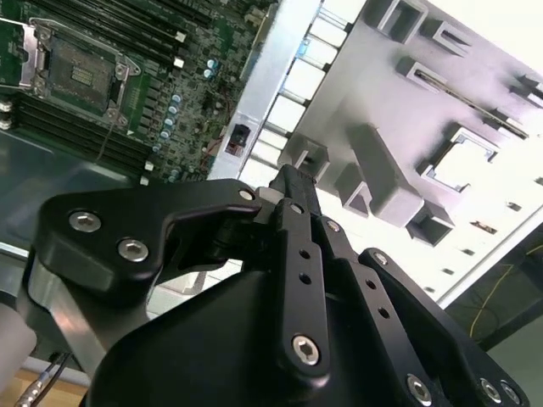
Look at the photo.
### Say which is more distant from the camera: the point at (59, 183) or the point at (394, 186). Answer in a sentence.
My answer is the point at (59, 183).

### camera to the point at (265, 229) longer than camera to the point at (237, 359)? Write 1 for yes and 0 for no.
1

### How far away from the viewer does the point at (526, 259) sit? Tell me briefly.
146 centimetres or so.

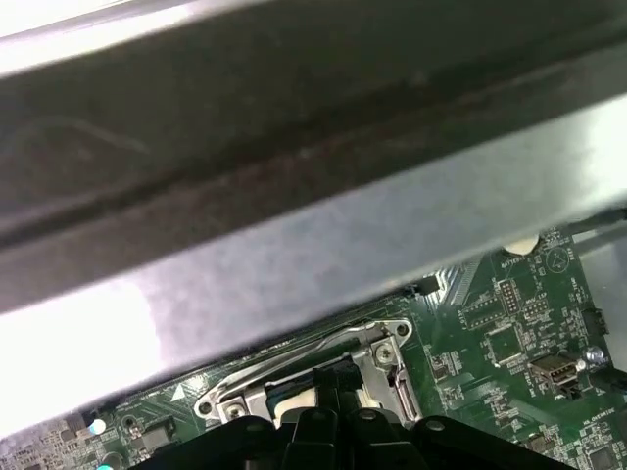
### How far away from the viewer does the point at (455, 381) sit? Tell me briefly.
18 centimetres or so.

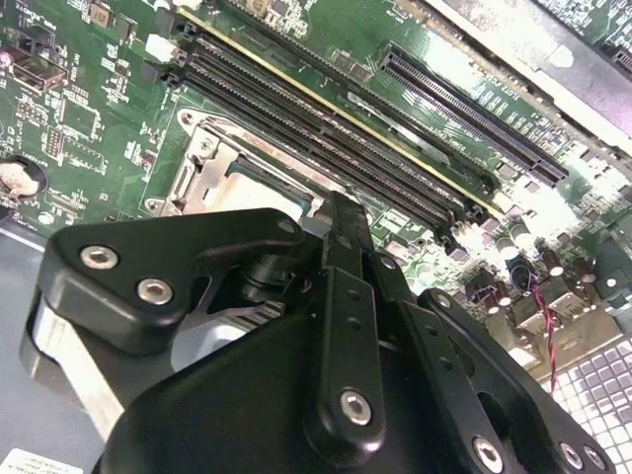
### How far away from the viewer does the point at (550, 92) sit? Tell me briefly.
9 centimetres or so.

